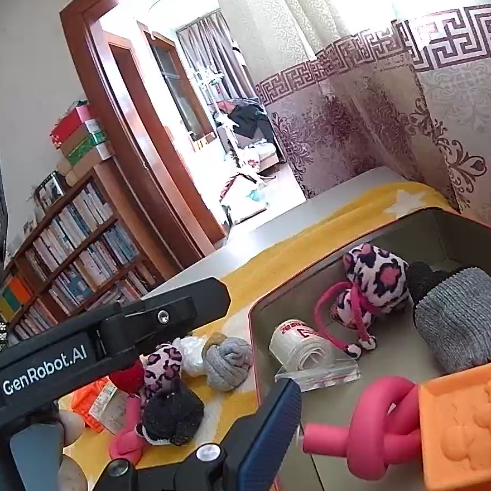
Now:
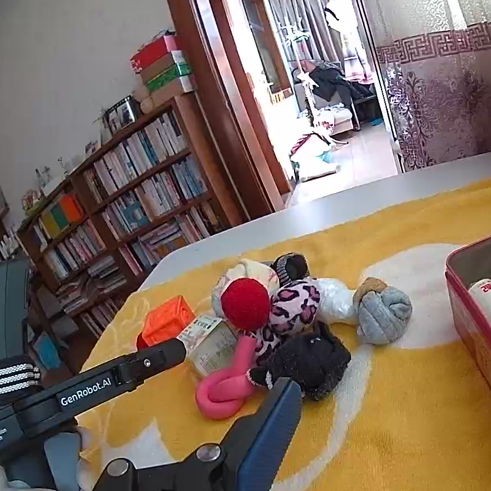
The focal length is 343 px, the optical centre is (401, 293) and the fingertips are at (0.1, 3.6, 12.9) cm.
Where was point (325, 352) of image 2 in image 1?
[175, 405]
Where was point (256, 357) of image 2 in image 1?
[141, 414]
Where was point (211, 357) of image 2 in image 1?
[116, 418]
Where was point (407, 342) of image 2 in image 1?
[247, 386]
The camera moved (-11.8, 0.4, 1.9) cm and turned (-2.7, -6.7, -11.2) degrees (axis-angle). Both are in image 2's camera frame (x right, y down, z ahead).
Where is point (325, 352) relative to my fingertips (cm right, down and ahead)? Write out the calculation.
In image 1: (175, 405)
Lens distortion: too large to triangulate
Depth by eye ≈ 23.0 cm
Right of the camera ≈ -5.3 cm
Down from the camera ≈ 4.1 cm
Offset = (right, down, depth) - fingertips = (-5.3, 4.1, 23.0) - (0.1, 3.6, 12.9) = (-5.4, 0.5, 10.1) cm
Between the fingers? no
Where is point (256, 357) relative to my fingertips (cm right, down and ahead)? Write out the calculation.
In image 1: (141, 414)
Lens distortion: too large to triangulate
Depth by eye ≈ 26.2 cm
Right of the camera ≈ -12.0 cm
Down from the camera ≈ 5.3 cm
Offset = (right, down, depth) - fingertips = (-12.0, 5.3, 26.2) - (0.1, 3.6, 12.9) = (-12.1, 1.7, 13.3) cm
Between the fingers? no
